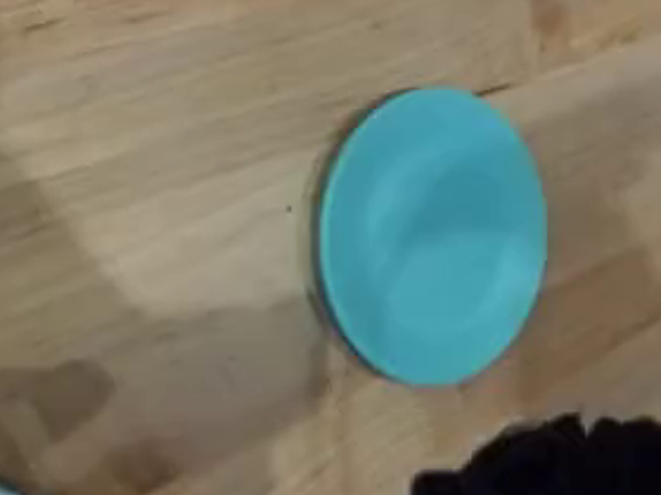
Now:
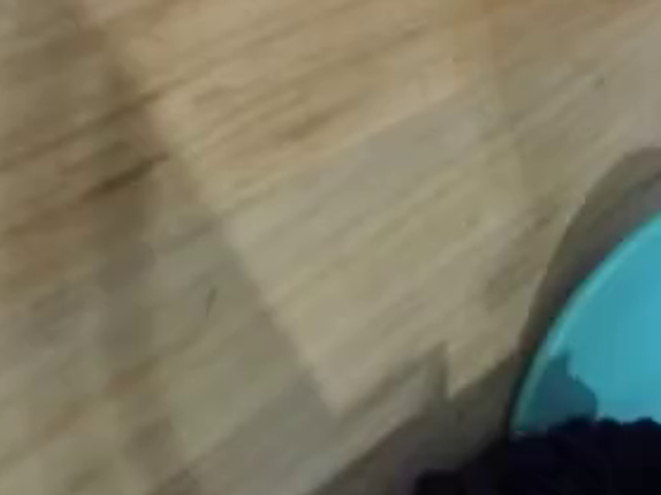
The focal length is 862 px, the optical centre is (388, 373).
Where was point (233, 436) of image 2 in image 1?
[109, 162]
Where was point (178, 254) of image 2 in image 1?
[68, 64]
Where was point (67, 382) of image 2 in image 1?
[15, 106]
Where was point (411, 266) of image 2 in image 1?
[223, 104]
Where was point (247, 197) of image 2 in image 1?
[104, 46]
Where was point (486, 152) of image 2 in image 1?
[274, 52]
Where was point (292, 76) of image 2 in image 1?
out of view
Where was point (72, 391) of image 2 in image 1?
[17, 111]
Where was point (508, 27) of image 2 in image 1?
out of view
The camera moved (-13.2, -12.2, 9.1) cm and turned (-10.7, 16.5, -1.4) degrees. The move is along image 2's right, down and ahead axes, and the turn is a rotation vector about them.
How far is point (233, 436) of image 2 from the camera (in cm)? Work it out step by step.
Same point in image 1: (109, 162)
Lens distortion: small
Without the rotation = (109, 162) rotated by (10.7, -16.5, 1.4) degrees = (-230, -83)
Shift in y = -83 - 436 = -519 px
Pixels from centre = -83 - 373 = -456 px
Depth = (focal length * move down - pixels from centre * move ahead) / shift = (862 * (-12.2) - (-456) * 9.1) / (-519) = (-10516.4 - (-4149.6)) / (-519) = -6366.8 / (-519) = 12.3 cm
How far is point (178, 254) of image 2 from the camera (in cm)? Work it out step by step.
Same point in image 1: (68, 64)
Lens distortion: small
Without the rotation = (68, 64) rotated by (10.7, -16.5, 1.4) degrees = (-302, -228)
Shift in y = -228 - 254 = -482 px
Pixels from centre = -228 - 373 = -601 px
Depth = (focal length * move down - pixels from centre * move ahead) / shift = (862 * (-12.2) - (-601) * 9.1) / (-482) = (-10516.4 - (-5469.1)) / (-482) = -5047.3 / (-482) = 10.5 cm
